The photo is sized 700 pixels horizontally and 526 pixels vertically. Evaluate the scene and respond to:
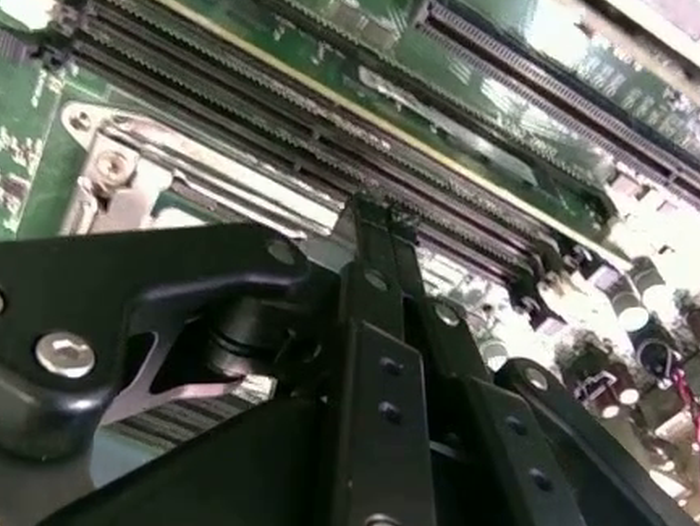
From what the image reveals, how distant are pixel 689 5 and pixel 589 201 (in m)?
0.091

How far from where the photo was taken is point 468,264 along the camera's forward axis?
0.181 meters

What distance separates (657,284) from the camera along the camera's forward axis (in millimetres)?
181

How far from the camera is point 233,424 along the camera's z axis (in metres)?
0.078

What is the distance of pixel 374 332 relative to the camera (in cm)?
9.7

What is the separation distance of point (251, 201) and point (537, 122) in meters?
0.076

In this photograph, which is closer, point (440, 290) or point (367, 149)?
point (367, 149)

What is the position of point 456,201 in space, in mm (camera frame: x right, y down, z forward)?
(28, -16, 170)

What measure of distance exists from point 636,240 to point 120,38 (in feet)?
0.477

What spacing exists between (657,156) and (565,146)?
0.070ft

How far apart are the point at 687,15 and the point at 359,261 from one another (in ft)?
0.212

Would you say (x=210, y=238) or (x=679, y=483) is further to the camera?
(x=679, y=483)

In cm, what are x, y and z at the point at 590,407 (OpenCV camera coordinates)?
(7.7, 4.6, 20.8)

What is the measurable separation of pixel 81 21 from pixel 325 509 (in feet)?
0.408

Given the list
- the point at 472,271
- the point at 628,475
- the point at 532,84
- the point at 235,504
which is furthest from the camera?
the point at 472,271

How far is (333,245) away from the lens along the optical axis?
0.135 m

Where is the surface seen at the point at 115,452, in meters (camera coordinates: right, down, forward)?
(-0.085, 0.068, 0.227)

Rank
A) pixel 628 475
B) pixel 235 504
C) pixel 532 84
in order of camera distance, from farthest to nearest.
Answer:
pixel 532 84, pixel 628 475, pixel 235 504

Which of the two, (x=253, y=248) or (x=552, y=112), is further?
(x=552, y=112)

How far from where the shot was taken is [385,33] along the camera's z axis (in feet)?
0.486

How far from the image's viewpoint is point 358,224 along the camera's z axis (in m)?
0.142

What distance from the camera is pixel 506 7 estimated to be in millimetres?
145

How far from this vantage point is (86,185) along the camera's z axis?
0.549 feet
